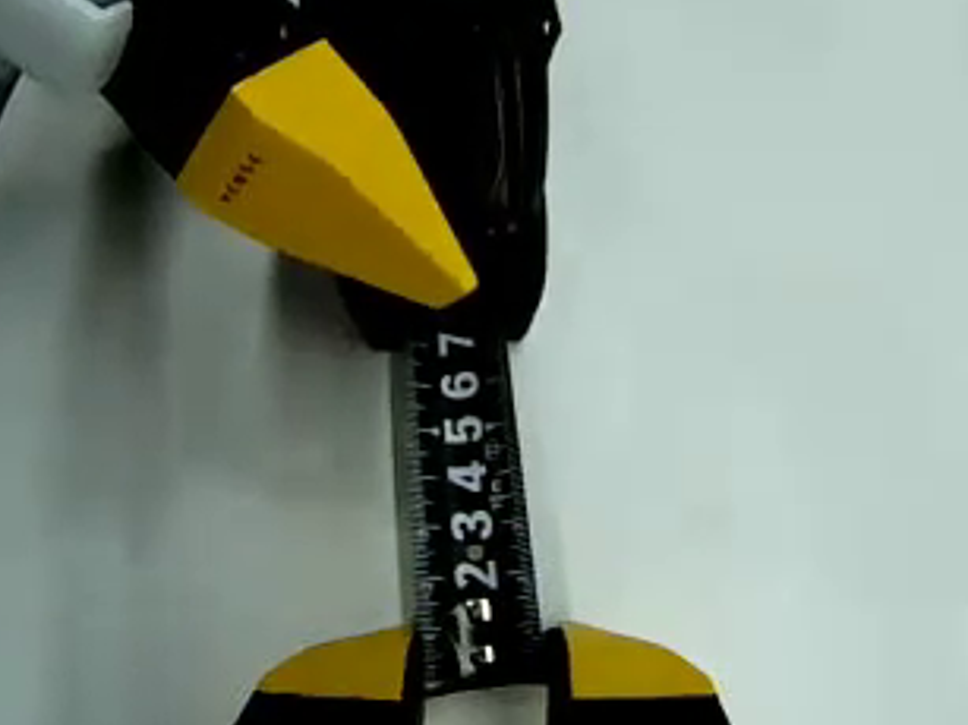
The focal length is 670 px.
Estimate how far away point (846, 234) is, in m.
0.172
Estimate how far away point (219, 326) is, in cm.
16.6
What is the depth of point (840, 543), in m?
0.131
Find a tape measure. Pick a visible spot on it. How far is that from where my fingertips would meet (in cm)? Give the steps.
Where the fingertips would meet: at (507, 601), depth ≈ 12.5 cm
Tape measure: at (474, 613), depth ≈ 10.7 cm
Forward = object depth - fingertip depth = 10.7 - 12.5 = -1.8 cm
Right of the fingertips ≈ -0.6 cm
Down from the fingertips ≈ -0.7 cm
Straight-line distance = sqrt(forward^2 + right^2 + down^2) = sqrt((-1.8)^2 + (-0.6)^2 + (-0.7)^2) = 2.0 cm
